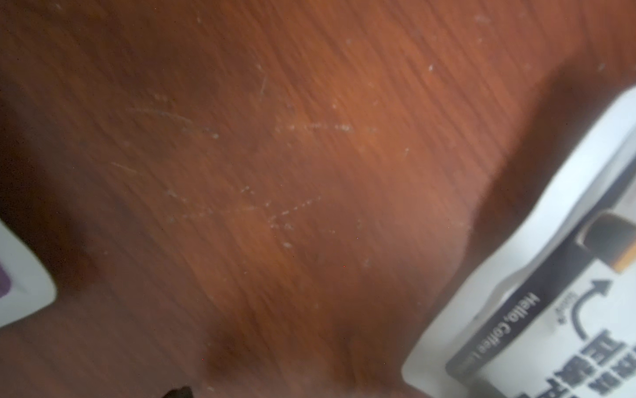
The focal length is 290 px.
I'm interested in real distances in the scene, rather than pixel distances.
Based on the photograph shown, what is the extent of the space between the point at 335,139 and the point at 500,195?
0.05 meters

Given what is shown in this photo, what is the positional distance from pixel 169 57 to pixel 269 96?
0.03 meters

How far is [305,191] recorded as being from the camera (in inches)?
3.73

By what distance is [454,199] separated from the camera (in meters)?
0.09

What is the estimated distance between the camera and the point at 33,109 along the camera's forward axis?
0.332ft

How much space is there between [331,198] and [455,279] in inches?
1.85

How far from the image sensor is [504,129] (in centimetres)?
8.6

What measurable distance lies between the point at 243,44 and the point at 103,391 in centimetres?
12.6

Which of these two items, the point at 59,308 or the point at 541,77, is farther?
the point at 59,308

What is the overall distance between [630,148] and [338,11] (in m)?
0.08

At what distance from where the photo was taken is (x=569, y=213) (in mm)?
77

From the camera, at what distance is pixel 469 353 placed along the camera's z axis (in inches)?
3.54

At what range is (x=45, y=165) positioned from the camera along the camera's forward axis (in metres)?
0.10

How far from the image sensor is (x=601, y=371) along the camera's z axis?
0.08 metres

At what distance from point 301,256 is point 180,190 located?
4.4 cm

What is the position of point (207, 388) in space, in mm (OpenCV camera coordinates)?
(-40, 65, 106)

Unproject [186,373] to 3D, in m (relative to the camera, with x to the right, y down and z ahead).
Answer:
(-0.048, 0.060, 0.106)

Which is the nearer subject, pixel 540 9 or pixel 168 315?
pixel 540 9

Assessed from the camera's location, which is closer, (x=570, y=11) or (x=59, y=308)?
(x=570, y=11)

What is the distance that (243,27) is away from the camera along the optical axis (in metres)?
0.09

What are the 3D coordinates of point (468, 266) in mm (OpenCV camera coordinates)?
(49, 21, 91)
